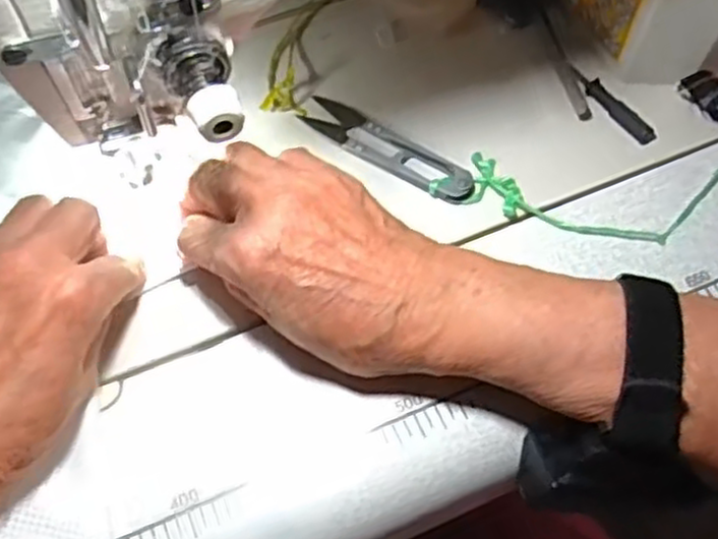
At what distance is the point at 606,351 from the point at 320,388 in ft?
0.393

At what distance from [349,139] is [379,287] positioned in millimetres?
118

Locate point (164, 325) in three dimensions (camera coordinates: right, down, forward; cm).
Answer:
(-8.8, 2.6, 34.8)

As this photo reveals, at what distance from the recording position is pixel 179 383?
0.334 metres

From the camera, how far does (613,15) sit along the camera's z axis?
395mm

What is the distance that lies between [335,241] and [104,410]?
0.123 metres

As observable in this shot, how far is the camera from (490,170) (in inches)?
15.13

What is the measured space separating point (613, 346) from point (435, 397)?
0.080 metres

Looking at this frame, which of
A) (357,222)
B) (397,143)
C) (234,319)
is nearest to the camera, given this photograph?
(357,222)

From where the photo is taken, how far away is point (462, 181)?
37.1 centimetres

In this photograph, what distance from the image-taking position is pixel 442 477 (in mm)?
318

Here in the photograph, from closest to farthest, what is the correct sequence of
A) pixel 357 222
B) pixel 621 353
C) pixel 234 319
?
pixel 621 353
pixel 357 222
pixel 234 319

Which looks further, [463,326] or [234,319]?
[234,319]

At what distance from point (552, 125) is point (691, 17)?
8.1 centimetres

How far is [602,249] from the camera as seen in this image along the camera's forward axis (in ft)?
1.196

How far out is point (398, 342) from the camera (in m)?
0.303

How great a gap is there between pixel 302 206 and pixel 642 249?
16.7cm

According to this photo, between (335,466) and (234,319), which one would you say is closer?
(335,466)

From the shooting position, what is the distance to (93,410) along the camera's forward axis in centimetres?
32.5

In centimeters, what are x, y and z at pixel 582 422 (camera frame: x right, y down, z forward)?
(8.7, 6.0, 29.8)

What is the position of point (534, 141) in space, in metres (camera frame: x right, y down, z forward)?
(0.091, -0.066, 0.396)

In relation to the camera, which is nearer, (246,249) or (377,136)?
(246,249)

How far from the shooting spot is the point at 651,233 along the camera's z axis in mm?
365
